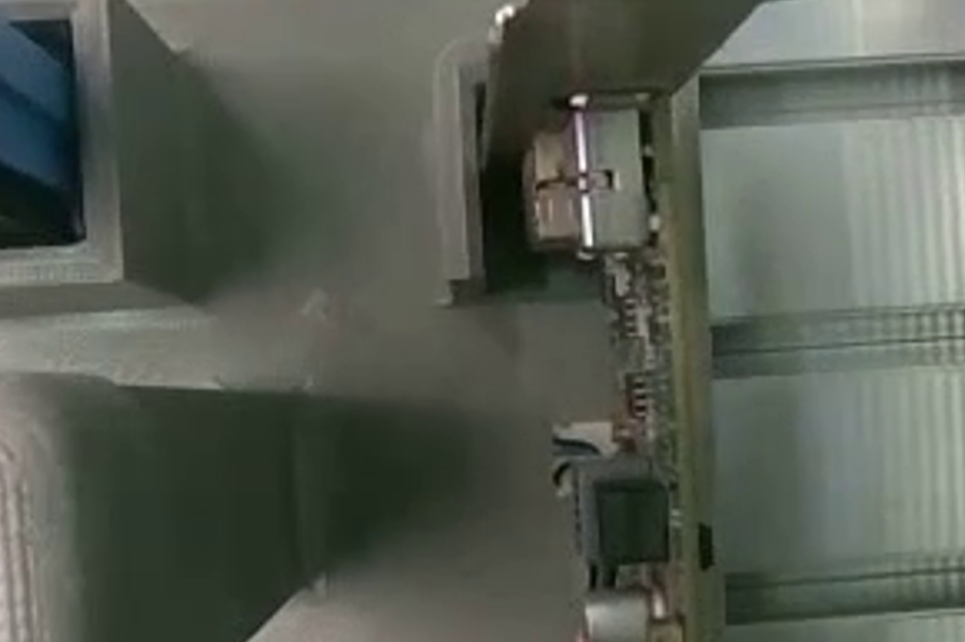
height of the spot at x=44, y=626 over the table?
around 14.1 cm
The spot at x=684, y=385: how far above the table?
around 8.0 cm
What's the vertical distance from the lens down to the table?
around 20.5 cm
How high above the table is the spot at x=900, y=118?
around 0.0 cm
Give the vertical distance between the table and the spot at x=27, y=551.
around 14.1 cm
